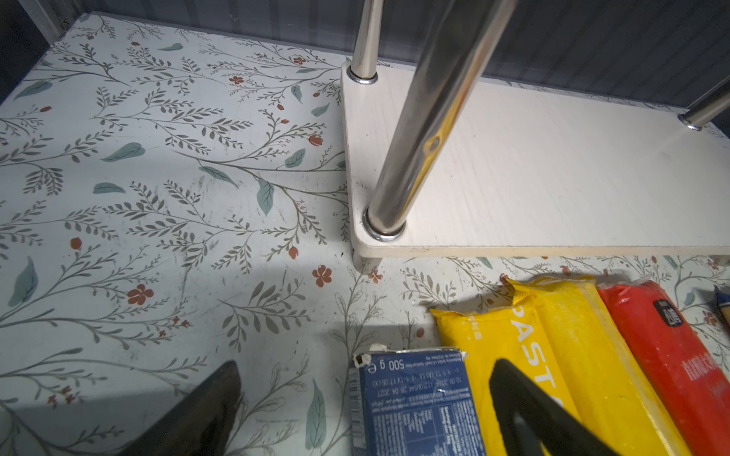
> If a marble started at the yellow spaghetti bag located at 622,412 and rolled straight toward the right edge of the photo, would it cross the photo's centre line?
no
> If air were blown at the yellow spaghetti bag located at 622,412 from the photo's middle outward, which way would the yellow spaghetti bag located at 622,412 be pushed, left or right?
right
